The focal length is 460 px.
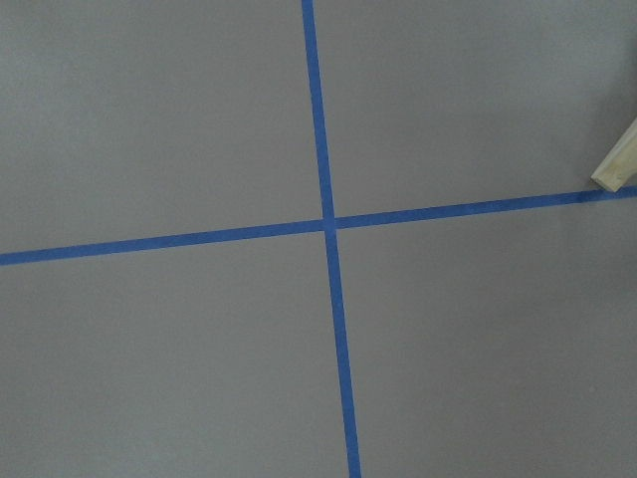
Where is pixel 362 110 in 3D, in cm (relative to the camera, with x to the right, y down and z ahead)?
(3.9, -11.5, 40.5)

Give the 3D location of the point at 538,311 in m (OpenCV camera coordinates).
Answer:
(0.189, 0.060, 0.396)

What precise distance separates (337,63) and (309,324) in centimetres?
23.0

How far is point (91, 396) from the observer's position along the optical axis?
402 mm

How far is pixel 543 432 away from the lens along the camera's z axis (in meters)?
0.393

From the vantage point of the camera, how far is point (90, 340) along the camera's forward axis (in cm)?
40.4

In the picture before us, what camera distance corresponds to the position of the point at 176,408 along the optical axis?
0.400m

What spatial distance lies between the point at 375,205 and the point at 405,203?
26 millimetres

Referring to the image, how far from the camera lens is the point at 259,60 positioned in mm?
408

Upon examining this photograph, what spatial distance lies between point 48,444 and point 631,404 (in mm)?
505

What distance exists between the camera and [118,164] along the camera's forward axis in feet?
1.339

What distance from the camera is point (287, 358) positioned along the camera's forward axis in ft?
1.311

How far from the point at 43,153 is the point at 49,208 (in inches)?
1.94

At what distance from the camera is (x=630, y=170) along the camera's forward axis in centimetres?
38.5

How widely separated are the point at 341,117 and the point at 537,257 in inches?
8.21

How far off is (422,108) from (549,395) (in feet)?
0.888

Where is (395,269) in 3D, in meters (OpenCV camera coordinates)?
(0.067, 0.025, 0.400)

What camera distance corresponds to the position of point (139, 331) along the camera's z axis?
1.322ft
